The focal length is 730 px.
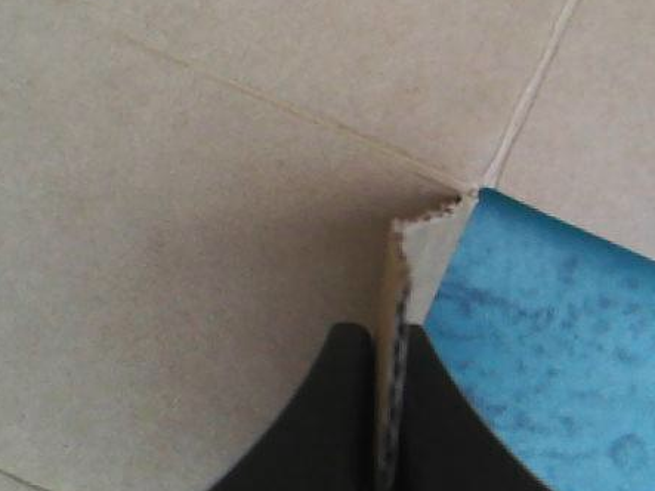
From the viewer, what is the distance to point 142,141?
171 mm

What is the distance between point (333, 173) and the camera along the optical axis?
0.557 feet

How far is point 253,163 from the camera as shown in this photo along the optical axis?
0.170m

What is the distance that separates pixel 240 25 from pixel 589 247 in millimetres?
100

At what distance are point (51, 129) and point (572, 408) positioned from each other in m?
0.143

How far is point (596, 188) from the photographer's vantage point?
16.8 cm

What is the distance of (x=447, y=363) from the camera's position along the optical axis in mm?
184

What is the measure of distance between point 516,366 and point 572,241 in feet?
0.112

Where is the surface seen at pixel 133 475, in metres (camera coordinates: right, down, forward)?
(-0.046, 0.054, 0.183)

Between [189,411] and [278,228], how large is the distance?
49mm

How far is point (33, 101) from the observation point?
17.1cm

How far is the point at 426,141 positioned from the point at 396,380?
3.19 inches

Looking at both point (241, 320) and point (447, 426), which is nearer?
point (447, 426)

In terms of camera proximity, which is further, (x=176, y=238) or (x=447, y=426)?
(x=176, y=238)

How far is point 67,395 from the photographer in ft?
0.592

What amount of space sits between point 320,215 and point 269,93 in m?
0.030

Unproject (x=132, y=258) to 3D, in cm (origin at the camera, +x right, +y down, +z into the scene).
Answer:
(-4.6, 0.3, 17.5)

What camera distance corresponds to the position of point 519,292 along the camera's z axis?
7.16 inches

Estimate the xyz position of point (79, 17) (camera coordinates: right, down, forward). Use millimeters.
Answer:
(-56, -52, 167)

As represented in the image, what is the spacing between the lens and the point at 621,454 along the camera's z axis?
18.6 cm

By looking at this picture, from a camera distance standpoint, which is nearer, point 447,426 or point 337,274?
point 447,426
